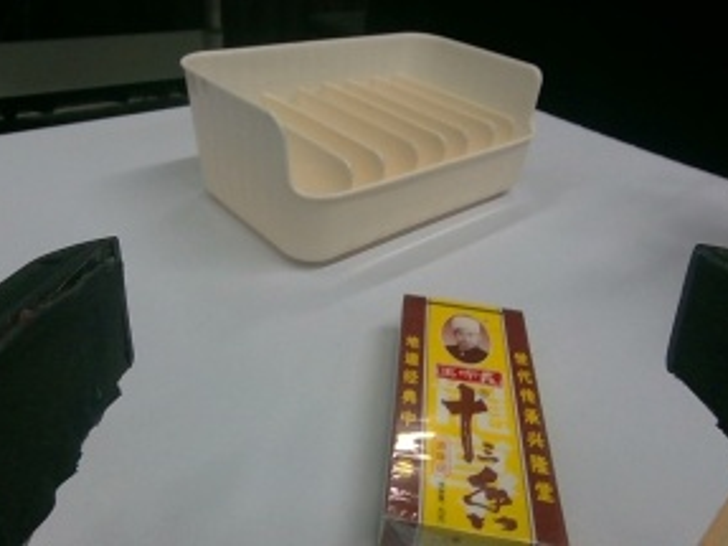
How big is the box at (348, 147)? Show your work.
Actual size ~ 24.5 cm
Endpoints: (201, 162), (534, 129)
Size in pixels = sqrt((534 - 201)**2 + (162 - 129)**2) = 335 px
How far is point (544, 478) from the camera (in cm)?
19.0
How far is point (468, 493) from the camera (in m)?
0.18
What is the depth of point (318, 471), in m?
0.21
